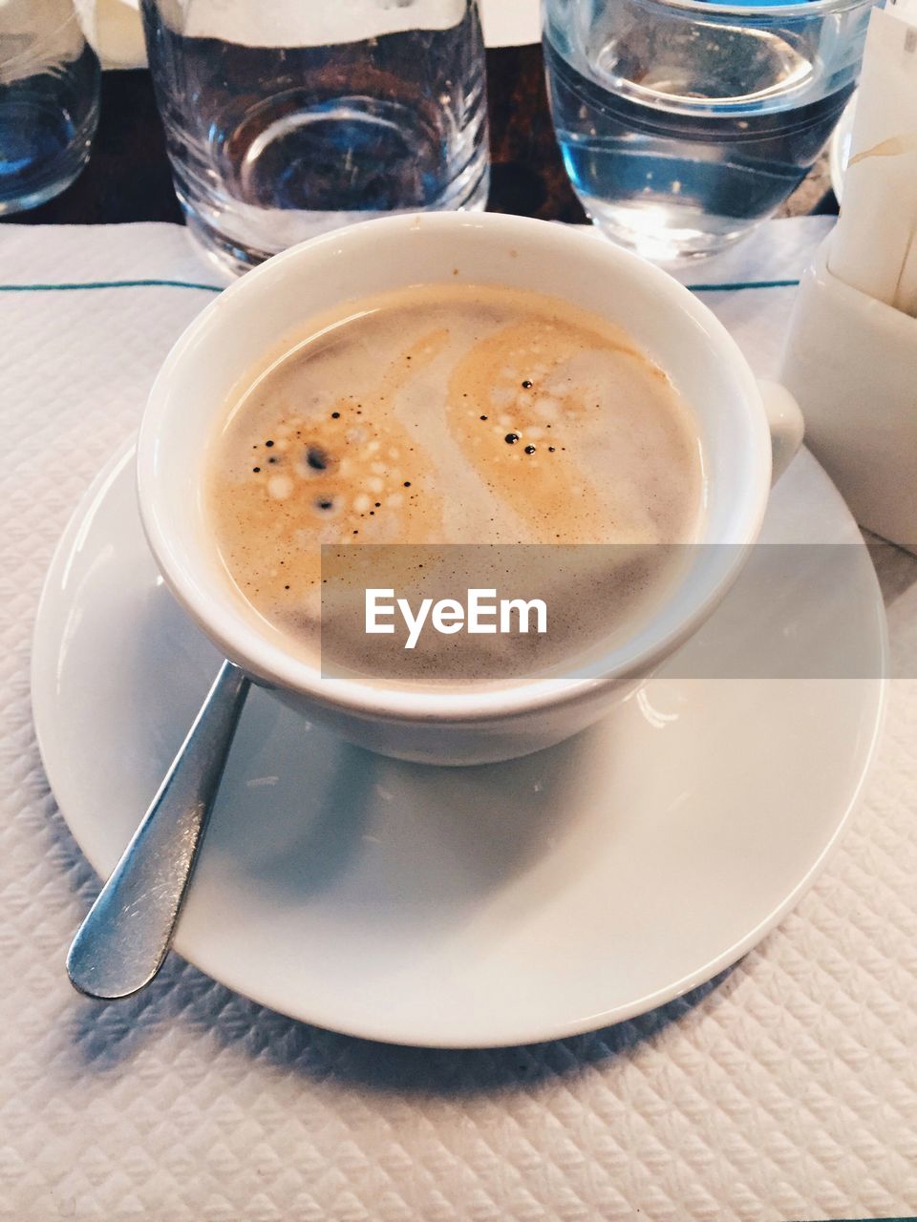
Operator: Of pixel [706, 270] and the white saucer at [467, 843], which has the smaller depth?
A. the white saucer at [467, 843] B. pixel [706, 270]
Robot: A
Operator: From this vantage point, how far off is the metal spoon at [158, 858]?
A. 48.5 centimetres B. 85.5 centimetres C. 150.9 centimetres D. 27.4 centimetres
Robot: D
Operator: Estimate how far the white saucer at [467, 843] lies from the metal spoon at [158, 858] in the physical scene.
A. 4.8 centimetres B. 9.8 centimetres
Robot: A
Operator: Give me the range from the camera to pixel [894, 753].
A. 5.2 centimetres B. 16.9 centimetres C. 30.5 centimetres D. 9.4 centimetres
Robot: C
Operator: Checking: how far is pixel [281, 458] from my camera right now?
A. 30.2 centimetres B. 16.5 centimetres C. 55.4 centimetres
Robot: A
